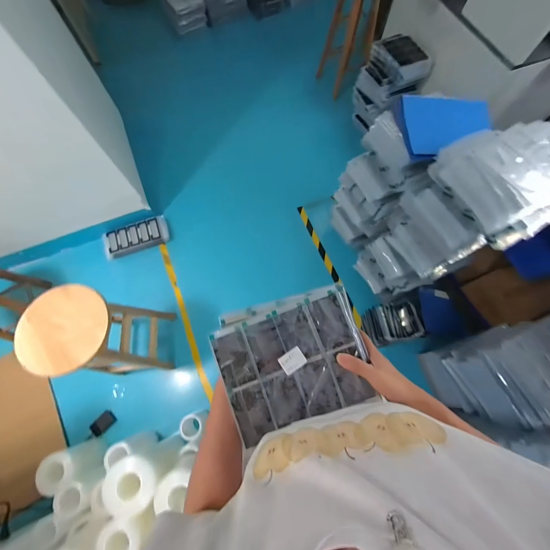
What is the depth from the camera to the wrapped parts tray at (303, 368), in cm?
42.9
